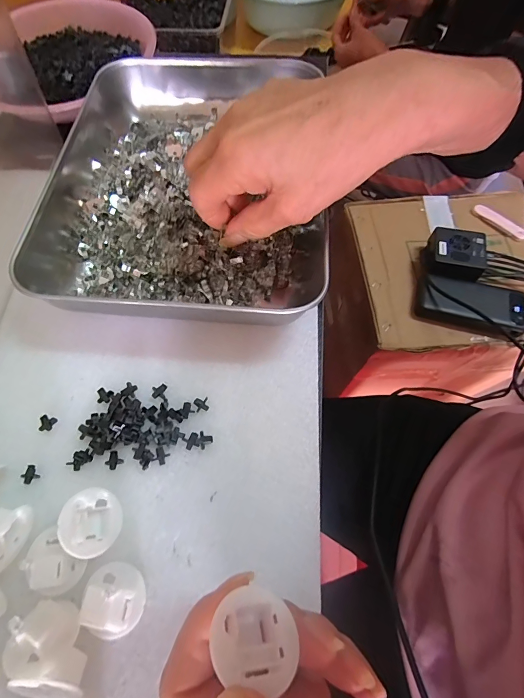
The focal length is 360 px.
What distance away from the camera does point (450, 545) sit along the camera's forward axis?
0.29 metres

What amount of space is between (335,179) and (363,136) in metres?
0.02

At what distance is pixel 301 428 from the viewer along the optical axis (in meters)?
0.23

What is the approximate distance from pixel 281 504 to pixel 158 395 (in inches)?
3.96

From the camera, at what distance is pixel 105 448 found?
21.5cm

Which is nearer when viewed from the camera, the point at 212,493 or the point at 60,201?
the point at 212,493

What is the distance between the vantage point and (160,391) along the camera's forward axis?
0.757 feet

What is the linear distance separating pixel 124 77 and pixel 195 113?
6.8cm

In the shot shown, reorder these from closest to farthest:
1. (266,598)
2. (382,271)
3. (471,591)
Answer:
(266,598), (471,591), (382,271)

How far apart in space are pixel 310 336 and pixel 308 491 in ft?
0.33

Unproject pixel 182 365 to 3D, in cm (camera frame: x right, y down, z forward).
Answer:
(-5.5, 1.1, 24.1)

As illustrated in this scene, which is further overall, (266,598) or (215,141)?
(215,141)

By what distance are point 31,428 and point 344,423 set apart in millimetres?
343

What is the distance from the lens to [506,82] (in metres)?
0.17

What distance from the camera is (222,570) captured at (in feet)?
0.64

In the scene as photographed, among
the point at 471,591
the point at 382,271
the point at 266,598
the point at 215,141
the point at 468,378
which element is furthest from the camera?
the point at 468,378

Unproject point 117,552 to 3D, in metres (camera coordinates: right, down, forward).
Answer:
(-0.080, 0.112, 0.197)

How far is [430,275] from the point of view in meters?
0.57

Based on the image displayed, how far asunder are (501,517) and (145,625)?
26.2cm

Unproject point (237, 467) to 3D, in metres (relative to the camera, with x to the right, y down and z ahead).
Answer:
(-0.015, 0.072, 0.218)

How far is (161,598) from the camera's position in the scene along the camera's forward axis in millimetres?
190

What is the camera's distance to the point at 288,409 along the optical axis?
23.1 cm
